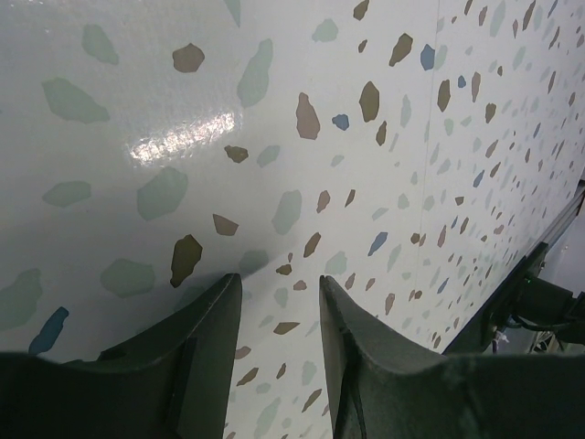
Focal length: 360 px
1. Is the surface at (478, 65) set back farther from the camera than the surface at (187, 372)? Yes or no?
Yes
2. Tell me: the surface at (525, 60) or the surface at (504, 245), which is nearer the camera?
The surface at (525, 60)
3. The surface at (169, 39) or the surface at (392, 250), farther from camera?
The surface at (392, 250)
4. What's the depth to the surface at (303, 315) (m)?
0.195 m
5. Estimate how far the surface at (392, 250) lies from the surface at (303, 315) in the physical scene. Use m.
0.081 m
